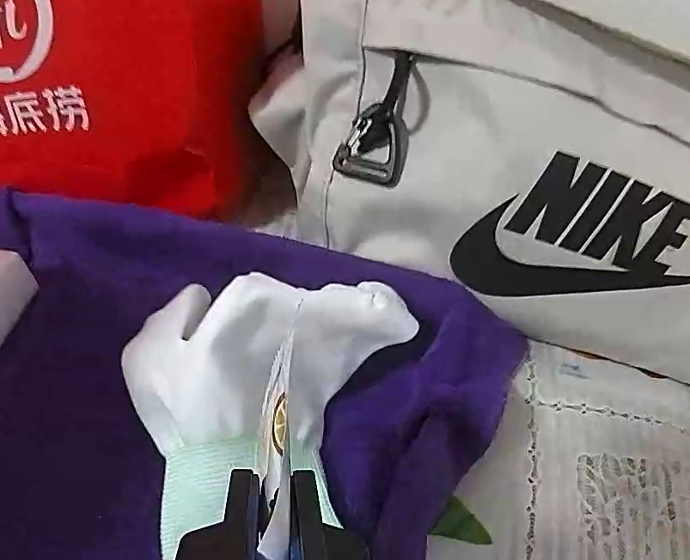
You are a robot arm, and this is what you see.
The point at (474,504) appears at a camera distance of 20 centimetres.
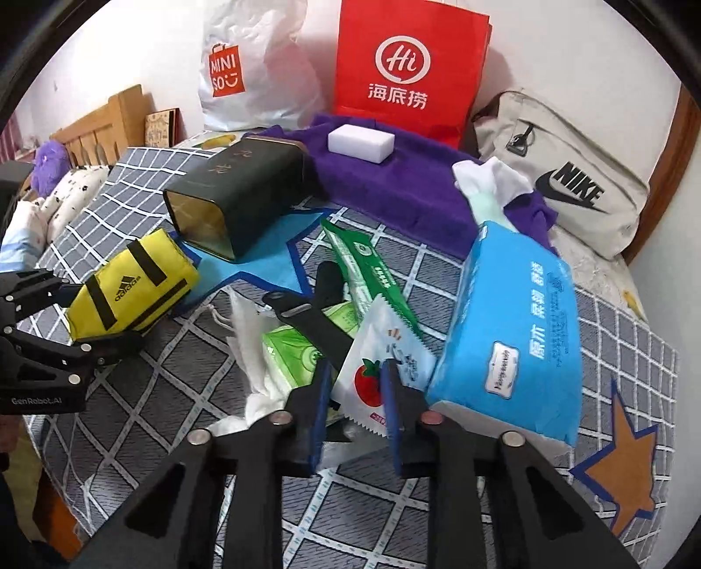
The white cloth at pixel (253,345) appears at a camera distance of 13 centimetres.
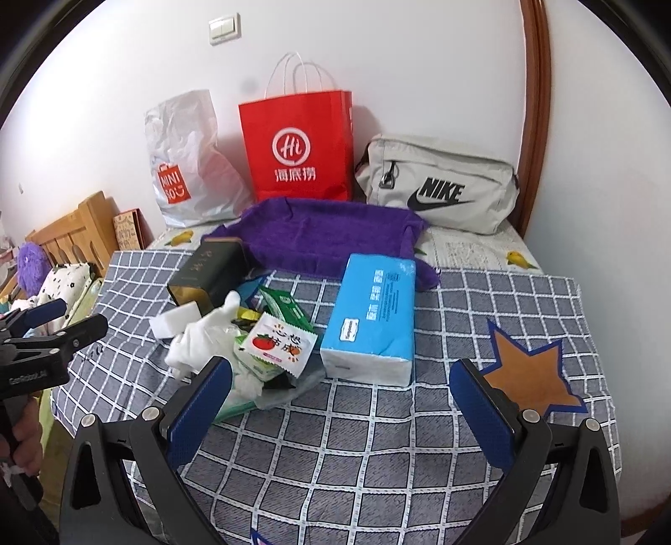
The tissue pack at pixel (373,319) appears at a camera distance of 25 centimetres.
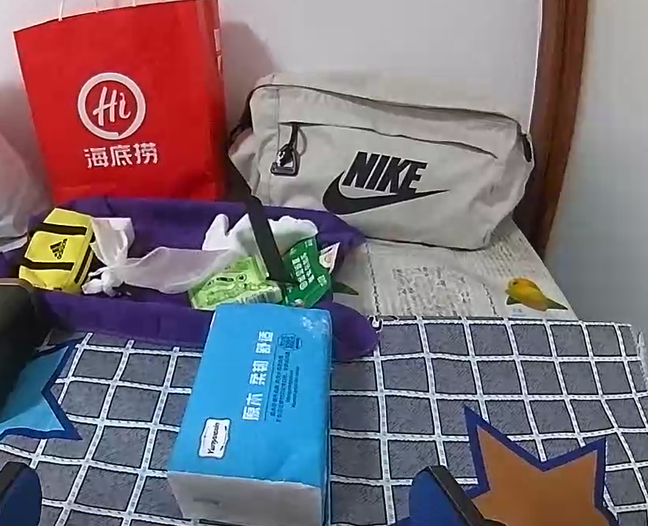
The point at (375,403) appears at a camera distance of 36 centimetres.
